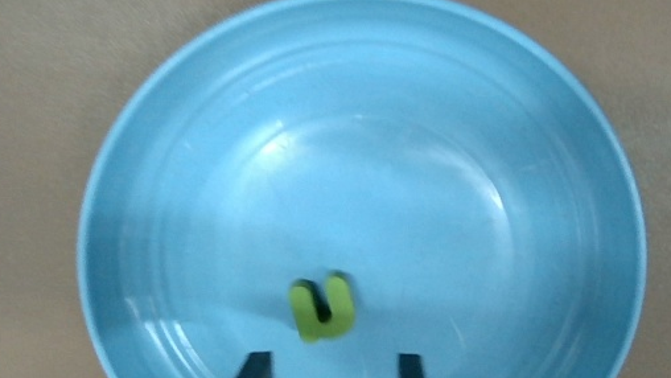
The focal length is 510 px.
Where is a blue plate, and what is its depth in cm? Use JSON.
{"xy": [361, 109], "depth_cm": 18.5}
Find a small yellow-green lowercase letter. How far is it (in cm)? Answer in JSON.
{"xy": [321, 307], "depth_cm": 20.2}
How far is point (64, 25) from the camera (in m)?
0.184
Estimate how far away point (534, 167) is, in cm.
18.7
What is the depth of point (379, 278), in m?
0.201
